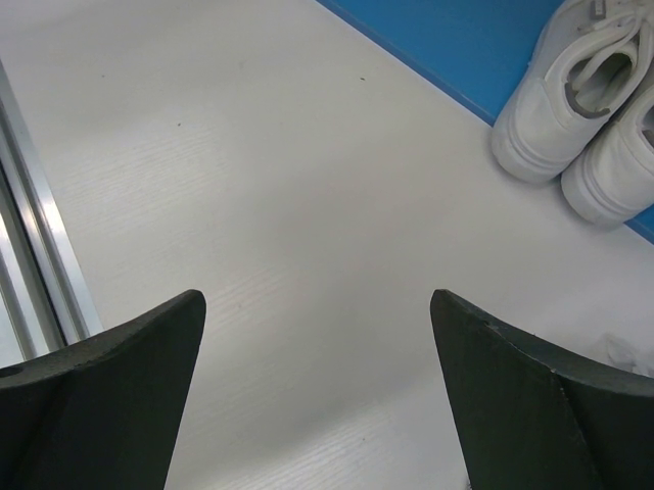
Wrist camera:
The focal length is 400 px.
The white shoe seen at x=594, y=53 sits 32cm from the gripper's fingertips.
